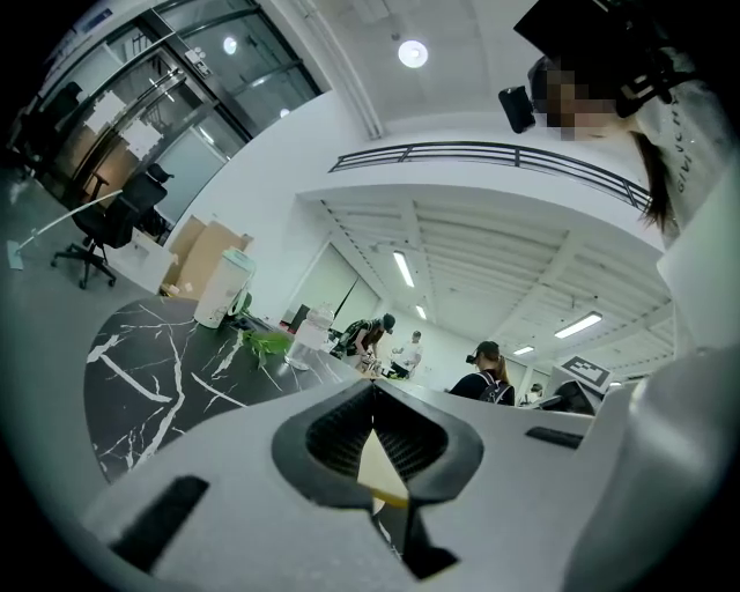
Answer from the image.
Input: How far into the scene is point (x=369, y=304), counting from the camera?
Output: 6.07 m.
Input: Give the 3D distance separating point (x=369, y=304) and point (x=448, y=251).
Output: 3.80 m.
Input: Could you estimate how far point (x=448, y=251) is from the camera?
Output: 2.67 m.
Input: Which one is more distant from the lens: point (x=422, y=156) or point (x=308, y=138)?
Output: Point (x=308, y=138).
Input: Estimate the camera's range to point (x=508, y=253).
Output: 1.96 m.
